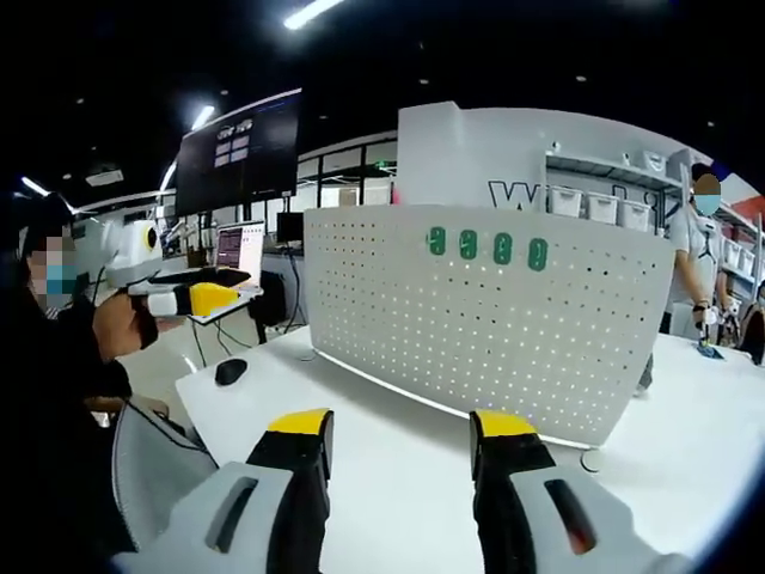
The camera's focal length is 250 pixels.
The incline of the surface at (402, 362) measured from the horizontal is 90 degrees.
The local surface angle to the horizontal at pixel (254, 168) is 89 degrees.
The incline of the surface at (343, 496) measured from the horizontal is 0 degrees.
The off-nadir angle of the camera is 75 degrees.
